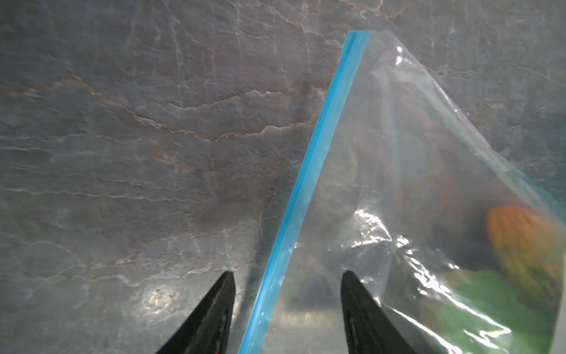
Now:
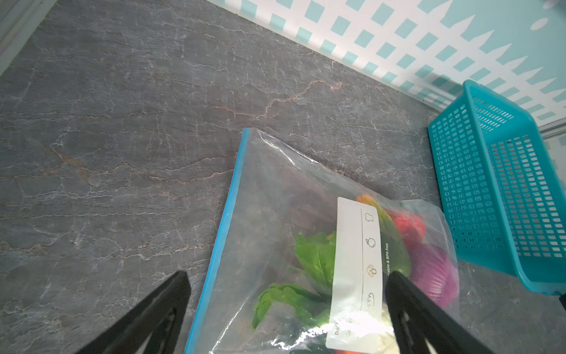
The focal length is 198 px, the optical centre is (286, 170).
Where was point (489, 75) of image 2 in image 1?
out of view
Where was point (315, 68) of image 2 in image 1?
out of view
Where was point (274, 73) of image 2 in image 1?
out of view
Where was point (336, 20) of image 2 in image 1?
out of view
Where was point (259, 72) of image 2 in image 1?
out of view
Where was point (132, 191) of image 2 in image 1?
[98, 145]
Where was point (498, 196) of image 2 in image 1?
out of view
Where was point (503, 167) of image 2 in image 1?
out of view
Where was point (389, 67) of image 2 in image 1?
out of view
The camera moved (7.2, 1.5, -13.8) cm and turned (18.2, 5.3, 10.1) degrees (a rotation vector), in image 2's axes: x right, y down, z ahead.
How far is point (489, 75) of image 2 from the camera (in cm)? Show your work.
Match in image 1: out of view, so can't triangulate
Depth ≈ 47.4 cm
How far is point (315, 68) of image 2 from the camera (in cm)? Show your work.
Match in image 1: out of view, so can't triangulate
Depth ≈ 39.6 cm
